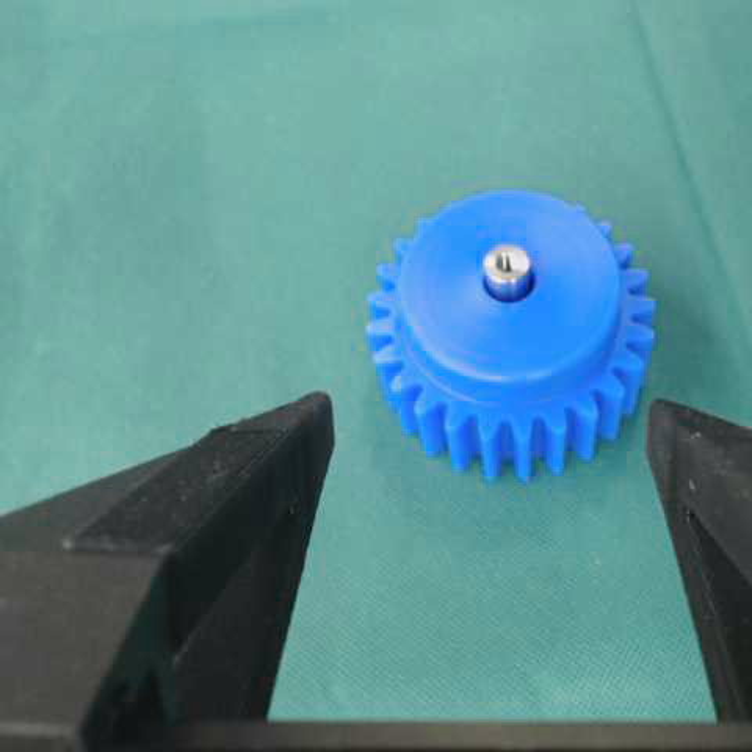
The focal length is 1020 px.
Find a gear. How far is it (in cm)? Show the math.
Location: (508, 332)
Endpoints: (367, 335), (654, 335)
Size in the image = 654 - 367 = 287 px
Real size: about 7.8 cm
Distance = focal length * real size / size in the image = 1020 * 7.8 / 287 = 27.7 cm
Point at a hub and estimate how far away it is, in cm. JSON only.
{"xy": [505, 267], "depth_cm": 26.6}
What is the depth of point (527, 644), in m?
0.268
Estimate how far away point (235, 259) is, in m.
0.325
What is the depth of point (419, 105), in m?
0.350
